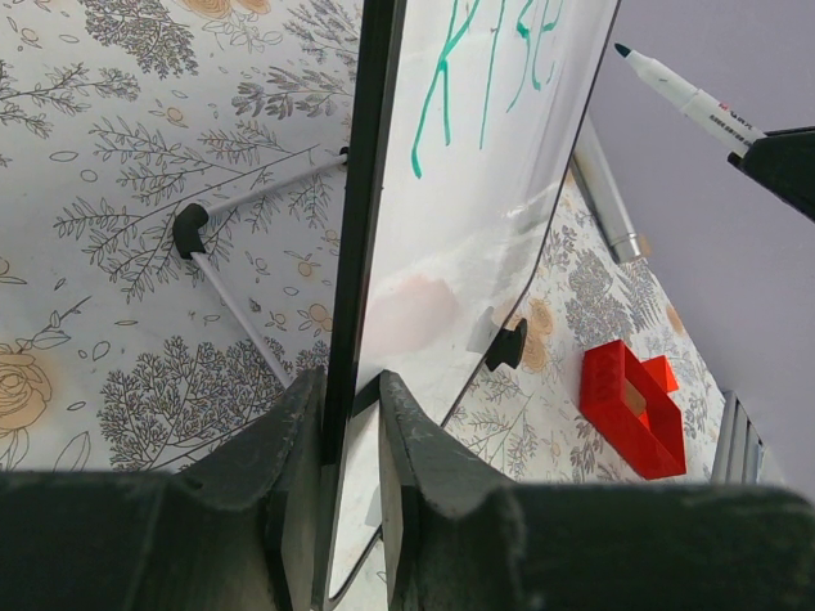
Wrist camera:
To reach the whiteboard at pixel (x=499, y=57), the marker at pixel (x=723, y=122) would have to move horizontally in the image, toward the left.
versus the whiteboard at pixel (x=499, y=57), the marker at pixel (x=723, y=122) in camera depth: farther
